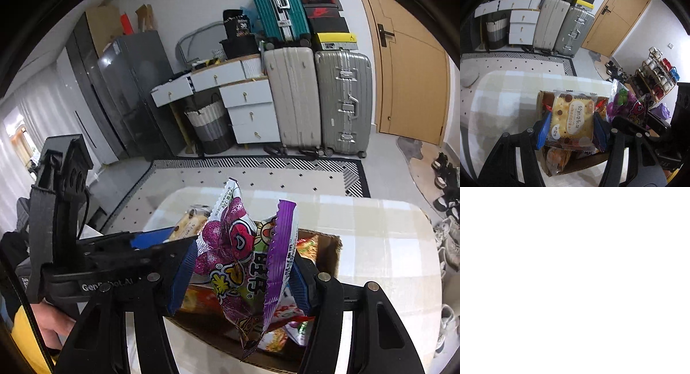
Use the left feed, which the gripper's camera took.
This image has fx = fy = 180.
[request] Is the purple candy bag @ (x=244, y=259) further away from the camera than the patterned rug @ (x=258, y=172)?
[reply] no
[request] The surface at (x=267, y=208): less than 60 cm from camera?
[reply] yes
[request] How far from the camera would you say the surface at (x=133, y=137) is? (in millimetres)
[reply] Its depth is about 1964 mm.
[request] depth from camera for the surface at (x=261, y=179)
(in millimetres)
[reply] Close to 1285 mm.
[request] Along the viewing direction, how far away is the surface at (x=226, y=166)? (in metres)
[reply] The depth is 1.523 m.
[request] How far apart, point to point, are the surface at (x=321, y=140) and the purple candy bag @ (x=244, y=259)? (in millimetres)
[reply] Roughly 1428 mm in a straight line.
